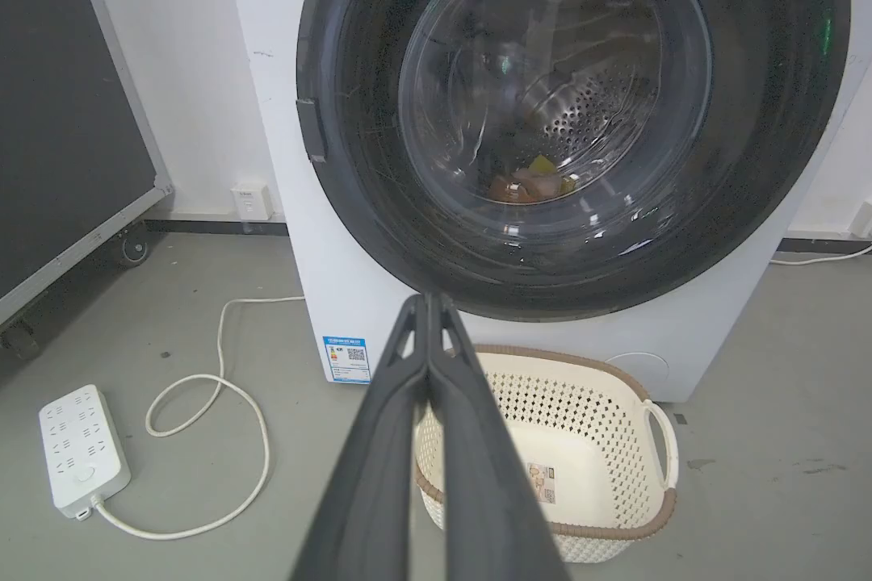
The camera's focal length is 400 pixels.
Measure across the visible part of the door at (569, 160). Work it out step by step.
Physical size ≈ 48.8 cm
Opposite edges: (311, 160), (807, 160)
Size in pixels = 807 - 311 = 496 px
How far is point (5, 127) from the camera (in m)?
0.683
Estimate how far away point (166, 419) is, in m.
0.686
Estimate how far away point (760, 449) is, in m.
0.610
